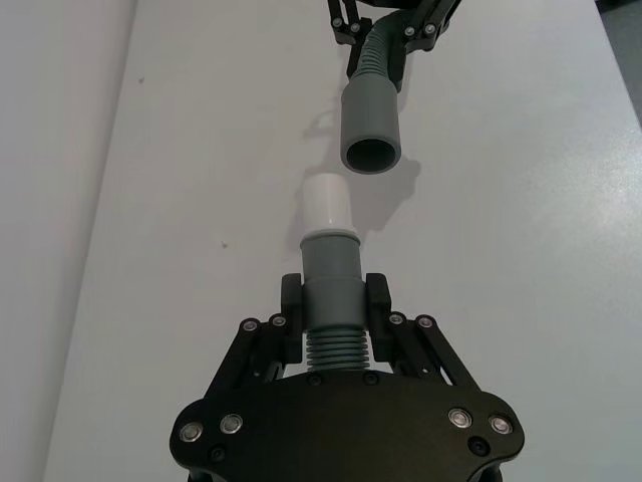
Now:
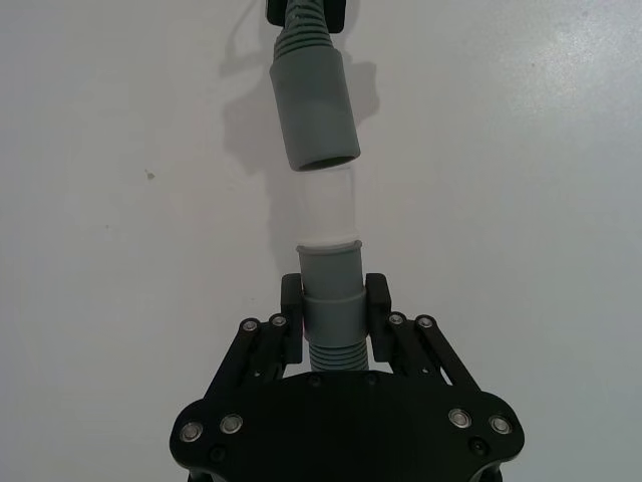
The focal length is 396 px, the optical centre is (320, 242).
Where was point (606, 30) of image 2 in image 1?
[587, 165]
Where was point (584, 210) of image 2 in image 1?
[579, 299]
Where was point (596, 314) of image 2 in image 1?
[595, 390]
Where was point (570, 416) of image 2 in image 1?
out of view
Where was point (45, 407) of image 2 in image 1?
[106, 435]
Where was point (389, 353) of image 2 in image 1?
on the gripper
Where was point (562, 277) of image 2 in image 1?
[562, 354]
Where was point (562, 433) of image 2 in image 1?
out of view
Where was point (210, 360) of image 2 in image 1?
hidden
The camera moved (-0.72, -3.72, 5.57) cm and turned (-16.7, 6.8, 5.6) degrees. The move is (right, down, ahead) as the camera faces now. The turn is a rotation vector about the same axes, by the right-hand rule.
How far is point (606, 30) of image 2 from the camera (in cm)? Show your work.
Match in image 1: (587, 165)
Lens distortion: small
With the camera's turn undone = (587, 165) rotated by (16.7, -6.8, -5.6) degrees = (534, 19)
Parallax in x = 534 - 606 = -72 px
Pixels from centre = 534 - 320 = 214 px
Depth = (focal length * move right - pixels from centre * move ahead) / parallax = (396 * (-0.72) - 214 * 5.57) / (-72) = (-285.12 - 1191.98) / (-72) = -1477.1 / (-72) = 20.5 cm
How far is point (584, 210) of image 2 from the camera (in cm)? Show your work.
Match in image 1: (579, 299)
Lens distortion: small
With the camera's turn undone = (579, 299) rotated by (16.7, -6.8, -5.6) degrees = (517, 161)
Parallax in x = 517 - 584 = -67 px
Pixels from centre = 517 - 320 = 197 px
Depth = (focal length * move right - pixels from centre * move ahead) / parallax = (396 * (-0.72) - 197 * 5.57) / (-67) = (-285.12 - 1097.29) / (-67) = -1382.41 / (-67) = 20.6 cm
